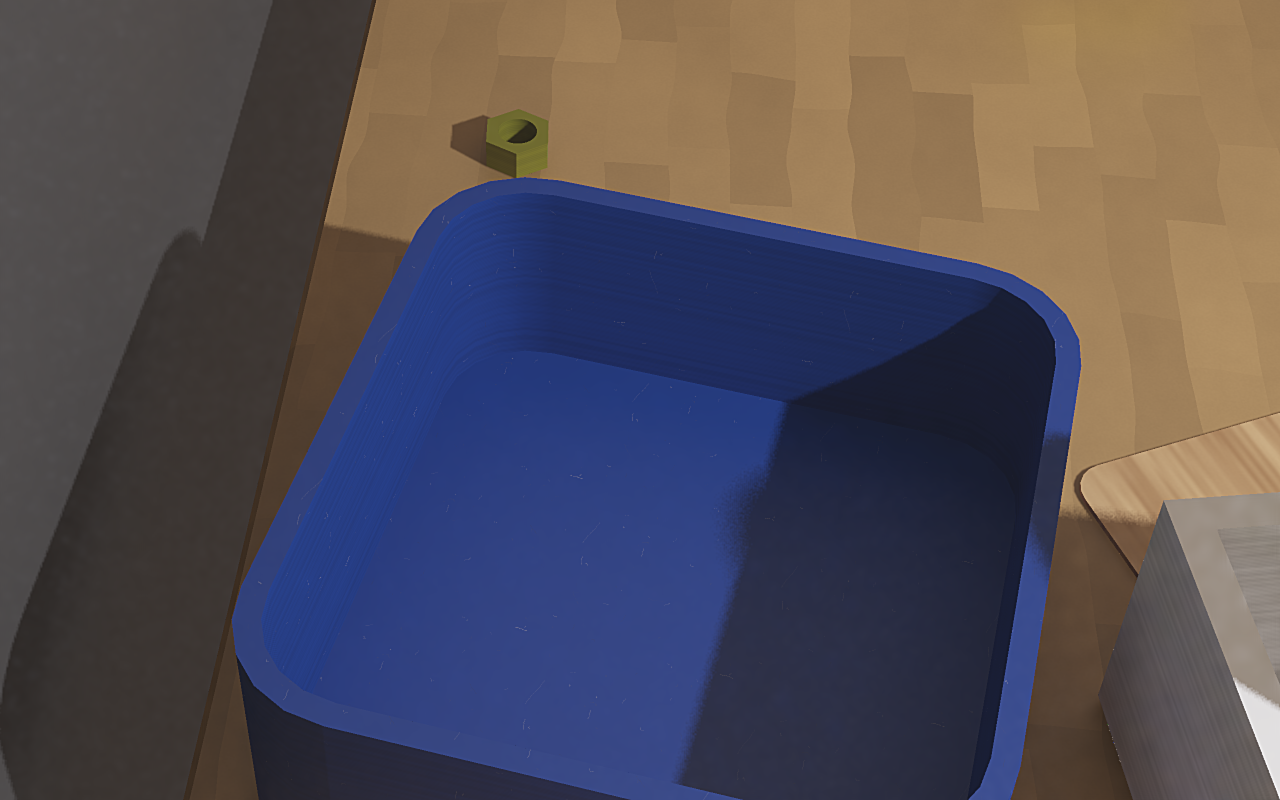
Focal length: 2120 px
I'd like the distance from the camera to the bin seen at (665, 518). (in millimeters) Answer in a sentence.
The bin seen at (665, 518) appears at a camera distance of 569 mm.
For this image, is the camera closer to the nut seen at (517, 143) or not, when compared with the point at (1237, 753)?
No
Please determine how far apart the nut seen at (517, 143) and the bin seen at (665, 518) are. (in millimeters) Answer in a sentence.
As the crow flies, the nut seen at (517, 143) to the bin seen at (665, 518) is 164 mm.
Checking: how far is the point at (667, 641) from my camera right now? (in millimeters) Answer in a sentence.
Relative to the camera, the point at (667, 641) sits at a depth of 540 mm.
